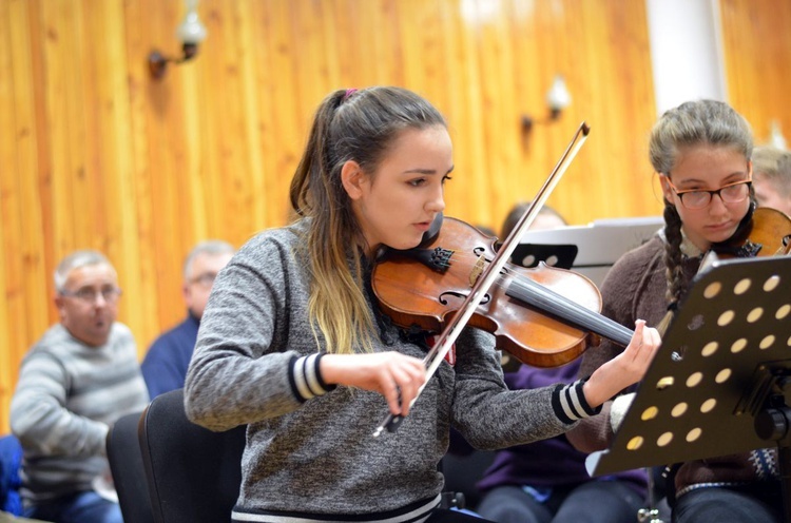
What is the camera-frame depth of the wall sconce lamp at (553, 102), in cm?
653.3
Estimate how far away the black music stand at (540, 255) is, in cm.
270.7
